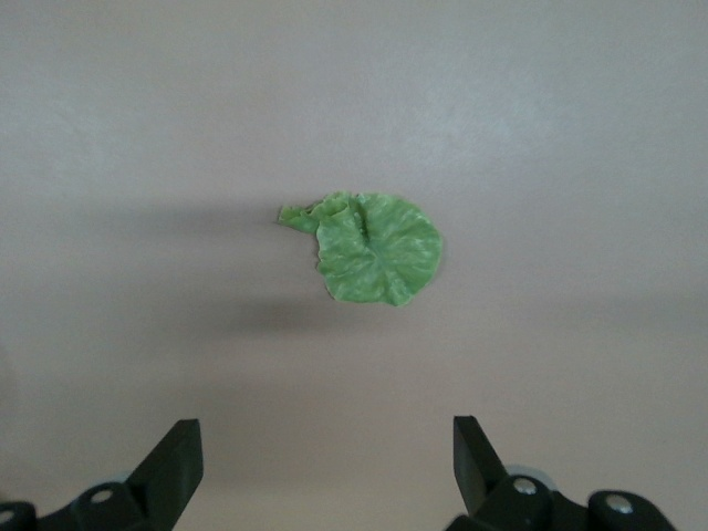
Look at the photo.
> How far must the jaws travel forward to reach the level of the lettuce near 374,247? Roughly is fine. Answer in a sentence.
I'd say 0.25 m.
> If I wanted my jaws lined up with the lettuce near 374,247, how far would I slide sideways? Roughly is fine. Tell me briefly.
0.03 m right, more or less.
> In the gripper's own frame, what's the up/down move from the current aim to the lettuce near 374,247? Roughly is fine. Answer in a sentence.
Shift 0.05 m up to line up.
